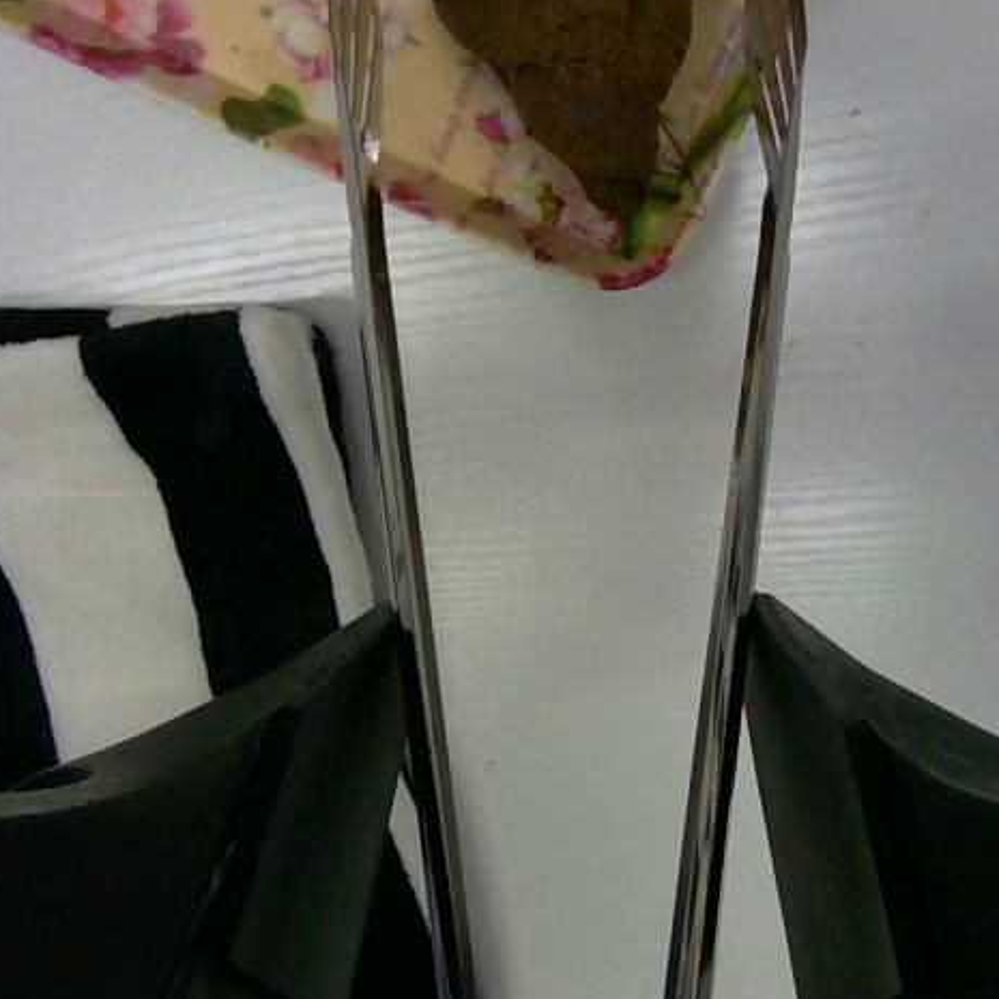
Q1. In this photo, which way must the brown twisted pastry seen at (587,54) travel vertically to reach the striped cloth seen at (138,540): up or down?
A1. Down

Q2. To keep away from the striped cloth seen at (138,540), should the gripper head left or head right?
A2. Right

Q3. Which side is the brown twisted pastry seen at (587,54) on compared to the striped cloth seen at (138,540) in the image, right or left?
A3. Right

Q4. Does the gripper overshoot the brown twisted pastry seen at (587,54) with its fingertips when it advances 7 centimetres in its pointing direction? Write 1 for yes and 0 for no.
A4. 0

